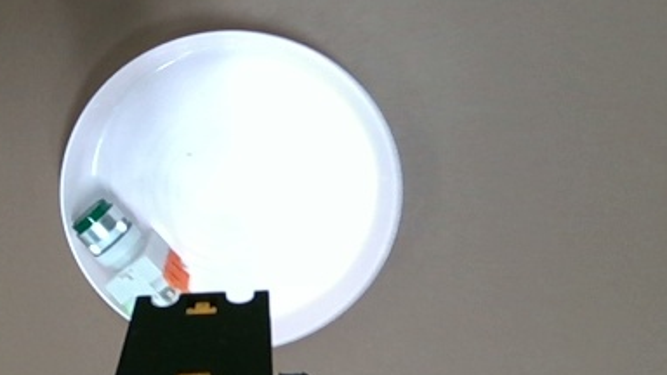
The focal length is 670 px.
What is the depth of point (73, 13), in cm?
35.2
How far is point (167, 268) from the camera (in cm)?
36.8
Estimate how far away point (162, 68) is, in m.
0.354
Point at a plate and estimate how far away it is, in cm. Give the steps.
Position in the image: (242, 148)
Edges: (67, 151), (398, 212)
Span in pixels = √((398 - 67)² + (212 - 151)²) = 337 px
True span ≈ 18.4 cm
Distance = focal length · true span / span in pixels = 670 · 18.4 / 337 = 36.6 cm
